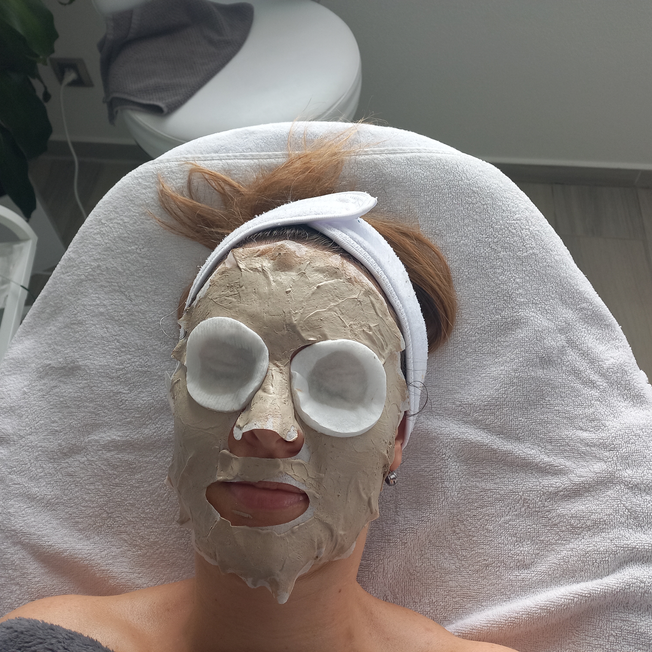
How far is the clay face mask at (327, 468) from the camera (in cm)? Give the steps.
Opposite edges: (285, 239), (285, 602)
Actual size ≈ 21.6 cm
Apparent size = 602 − 239 = 363 px
Focal length ≈ 630 px
Depth = focal length × actual size ÷ apparent size = 630 × 21.6 ÷ 363 = 37.5 cm
